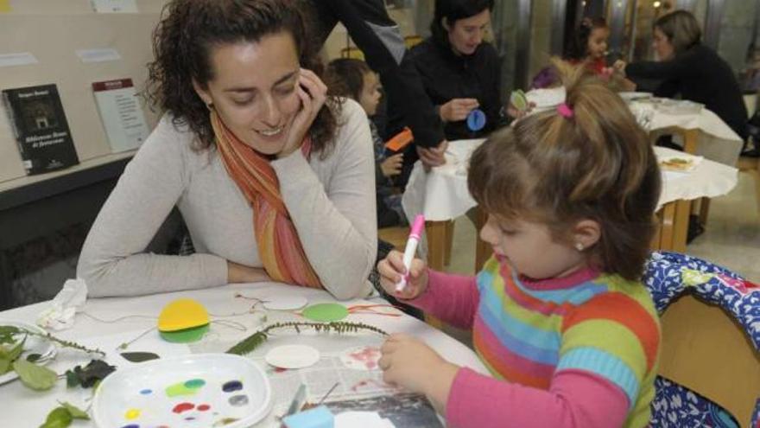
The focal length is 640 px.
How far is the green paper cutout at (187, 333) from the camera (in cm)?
102.8
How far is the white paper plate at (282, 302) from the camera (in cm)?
115.4
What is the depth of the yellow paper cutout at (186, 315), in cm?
105.8
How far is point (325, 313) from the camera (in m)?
1.105
